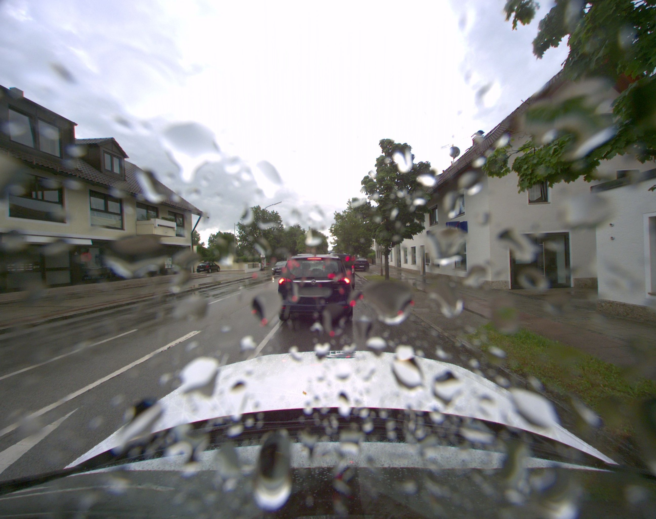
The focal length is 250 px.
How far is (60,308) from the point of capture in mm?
8765

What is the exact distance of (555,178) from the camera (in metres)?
3.09

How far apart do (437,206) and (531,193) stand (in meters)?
5.67

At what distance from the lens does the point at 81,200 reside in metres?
14.1

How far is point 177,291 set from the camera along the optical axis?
1305cm

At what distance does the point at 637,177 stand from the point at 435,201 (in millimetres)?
11432

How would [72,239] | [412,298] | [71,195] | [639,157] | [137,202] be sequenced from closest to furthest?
[639,157], [412,298], [72,239], [71,195], [137,202]

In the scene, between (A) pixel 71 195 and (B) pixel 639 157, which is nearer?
(B) pixel 639 157

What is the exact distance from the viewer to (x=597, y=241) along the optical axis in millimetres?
6033

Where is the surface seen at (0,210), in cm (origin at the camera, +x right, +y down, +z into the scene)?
(-1448, -204, 1071)

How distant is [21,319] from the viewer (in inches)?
286

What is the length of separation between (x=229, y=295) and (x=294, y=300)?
6.40 m

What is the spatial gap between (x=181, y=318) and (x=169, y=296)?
6741 millimetres

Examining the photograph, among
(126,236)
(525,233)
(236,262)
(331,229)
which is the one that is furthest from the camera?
(331,229)

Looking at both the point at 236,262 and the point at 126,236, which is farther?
the point at 236,262

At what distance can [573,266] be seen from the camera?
33.8 ft

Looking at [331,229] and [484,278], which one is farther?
[331,229]

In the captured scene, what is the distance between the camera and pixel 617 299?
5646mm

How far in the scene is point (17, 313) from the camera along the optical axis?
314 inches

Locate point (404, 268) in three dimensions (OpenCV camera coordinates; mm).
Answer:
(7448, 1063, 25516)

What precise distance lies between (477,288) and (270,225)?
39611mm

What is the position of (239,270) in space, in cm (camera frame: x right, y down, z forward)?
(-1376, 179, 3638)

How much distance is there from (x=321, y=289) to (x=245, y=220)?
134ft
